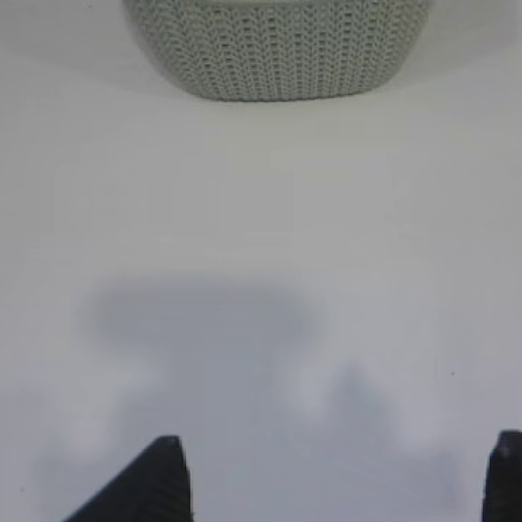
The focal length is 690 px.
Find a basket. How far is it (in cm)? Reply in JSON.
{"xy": [284, 49], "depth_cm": 30.3}
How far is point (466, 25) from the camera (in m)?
0.372
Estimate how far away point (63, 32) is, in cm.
36.5
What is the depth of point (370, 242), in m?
0.318
